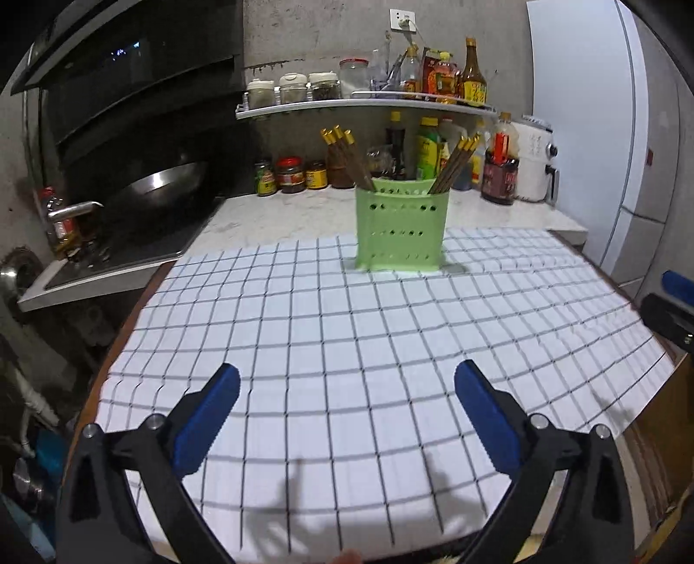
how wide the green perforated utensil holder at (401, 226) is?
about 13.6 centimeters
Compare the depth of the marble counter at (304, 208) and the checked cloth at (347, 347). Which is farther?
the marble counter
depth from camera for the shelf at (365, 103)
about 60.4 centimeters
